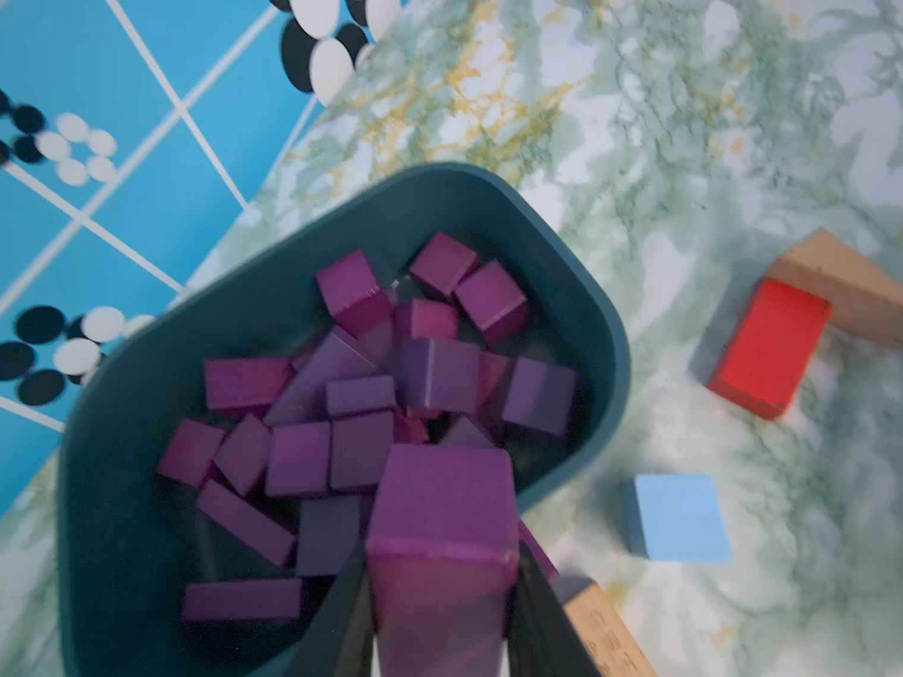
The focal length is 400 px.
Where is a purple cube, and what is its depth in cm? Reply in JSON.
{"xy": [443, 519], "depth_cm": 8.4}
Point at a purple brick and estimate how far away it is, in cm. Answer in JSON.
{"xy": [253, 527], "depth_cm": 19.4}
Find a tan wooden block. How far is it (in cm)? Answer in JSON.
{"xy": [877, 309], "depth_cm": 18.4}
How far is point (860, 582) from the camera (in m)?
0.161
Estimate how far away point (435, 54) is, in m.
0.357
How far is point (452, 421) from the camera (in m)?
0.199
